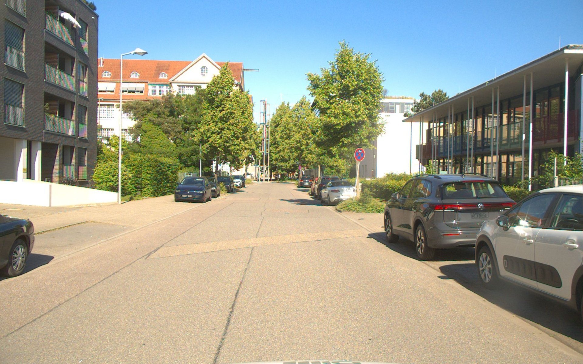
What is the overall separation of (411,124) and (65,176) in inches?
1239

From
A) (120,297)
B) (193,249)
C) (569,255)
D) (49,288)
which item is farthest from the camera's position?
(193,249)

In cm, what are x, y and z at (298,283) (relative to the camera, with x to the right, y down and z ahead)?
(3, 146, 719)

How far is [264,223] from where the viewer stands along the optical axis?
16664 millimetres

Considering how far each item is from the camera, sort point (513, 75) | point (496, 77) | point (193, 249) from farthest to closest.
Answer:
point (496, 77)
point (513, 75)
point (193, 249)

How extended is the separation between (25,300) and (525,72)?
2566cm

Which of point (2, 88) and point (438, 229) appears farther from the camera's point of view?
point (2, 88)

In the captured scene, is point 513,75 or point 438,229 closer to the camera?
point 438,229

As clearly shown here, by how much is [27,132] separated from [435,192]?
25452 millimetres

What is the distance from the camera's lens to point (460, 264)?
9.07 m

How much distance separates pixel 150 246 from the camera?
439 inches

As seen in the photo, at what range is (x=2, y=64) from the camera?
24.9 m

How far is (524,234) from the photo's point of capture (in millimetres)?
6168

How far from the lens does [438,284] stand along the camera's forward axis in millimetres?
7387

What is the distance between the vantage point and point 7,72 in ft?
83.2

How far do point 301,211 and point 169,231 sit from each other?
9.42 m

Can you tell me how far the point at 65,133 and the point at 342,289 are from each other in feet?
106

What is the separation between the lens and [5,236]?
7.22m

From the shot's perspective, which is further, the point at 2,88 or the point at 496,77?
the point at 496,77

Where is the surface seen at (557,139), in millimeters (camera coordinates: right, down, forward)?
(12929, -1851, 24318)

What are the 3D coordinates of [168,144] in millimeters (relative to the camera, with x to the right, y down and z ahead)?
(-13599, -3454, 51951)

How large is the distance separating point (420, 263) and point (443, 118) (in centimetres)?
3793

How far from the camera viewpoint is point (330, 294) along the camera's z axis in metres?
6.64
